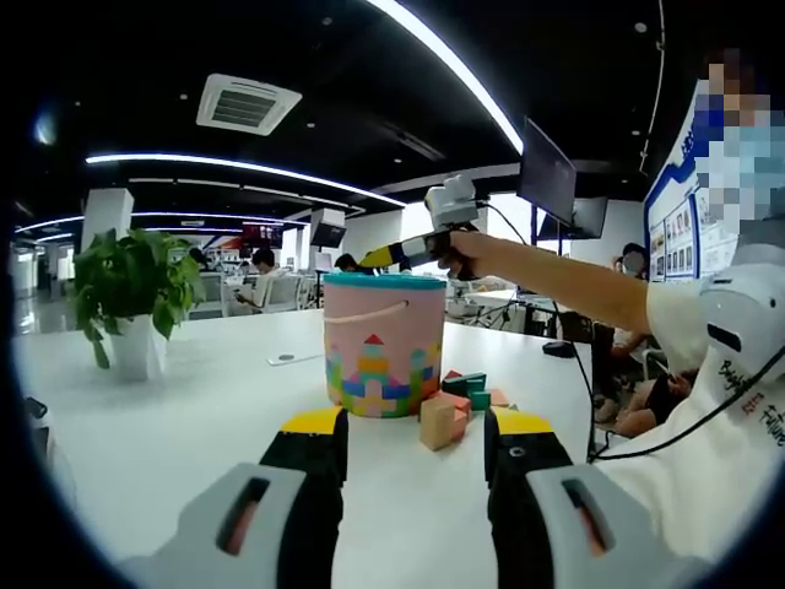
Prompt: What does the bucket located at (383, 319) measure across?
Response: about 17.1 centimetres

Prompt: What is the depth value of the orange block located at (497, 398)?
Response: about 38.9 centimetres

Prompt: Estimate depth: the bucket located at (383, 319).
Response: about 32.9 centimetres

